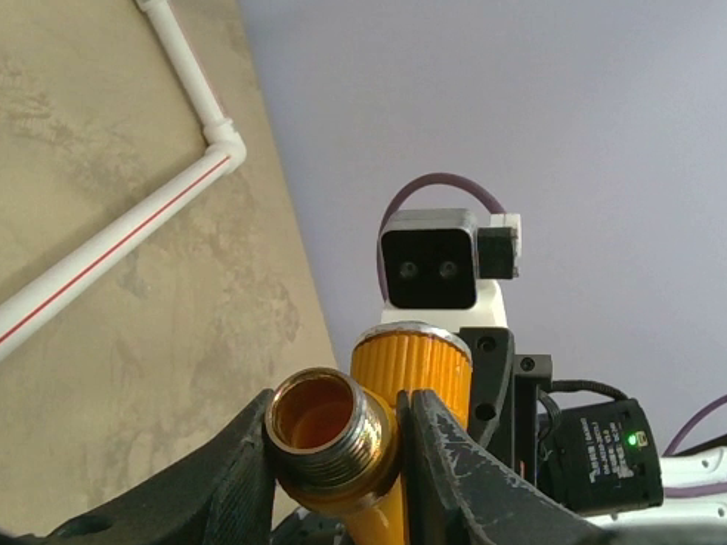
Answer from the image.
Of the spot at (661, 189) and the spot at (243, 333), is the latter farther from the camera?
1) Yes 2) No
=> 2)
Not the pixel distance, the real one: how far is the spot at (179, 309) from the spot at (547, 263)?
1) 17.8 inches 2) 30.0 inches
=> 1)
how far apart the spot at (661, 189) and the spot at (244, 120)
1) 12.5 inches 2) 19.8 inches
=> 2)
